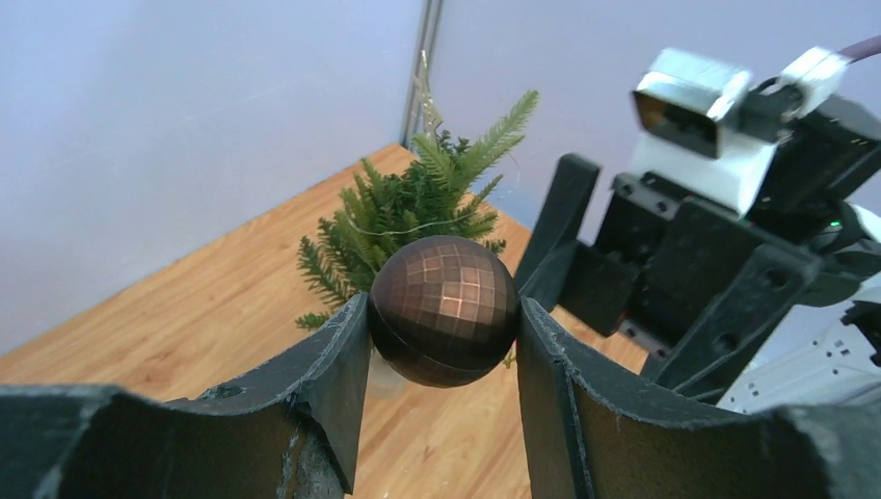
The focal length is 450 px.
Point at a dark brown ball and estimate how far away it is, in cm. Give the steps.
Position in the image: (445, 304)
Opposite edges: (444, 236), (444, 387)
Apparent span = 387 - 236 = 151 px
Physical span ~ 4.5 cm
Depth = focal length * physical span / apparent span = 450 * 4.5 / 151 = 13.4 cm
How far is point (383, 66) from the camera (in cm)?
87.5
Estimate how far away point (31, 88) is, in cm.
44.8
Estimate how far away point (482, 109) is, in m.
0.937
